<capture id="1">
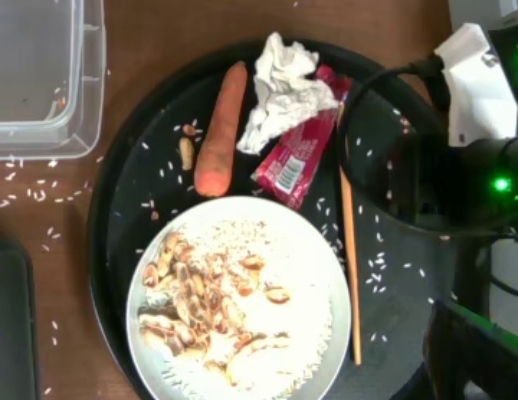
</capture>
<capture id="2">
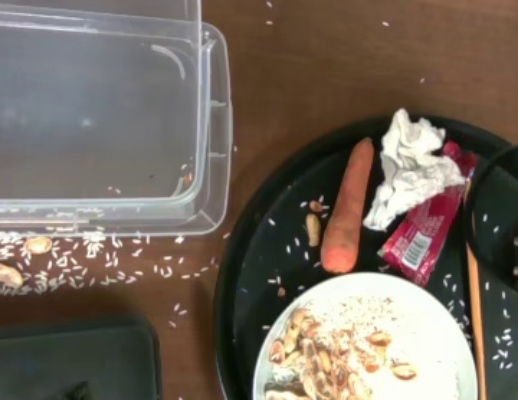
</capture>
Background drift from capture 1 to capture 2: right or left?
right
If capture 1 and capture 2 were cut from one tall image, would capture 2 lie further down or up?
up
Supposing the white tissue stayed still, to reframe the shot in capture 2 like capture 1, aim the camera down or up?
down
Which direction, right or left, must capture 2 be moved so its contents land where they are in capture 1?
left
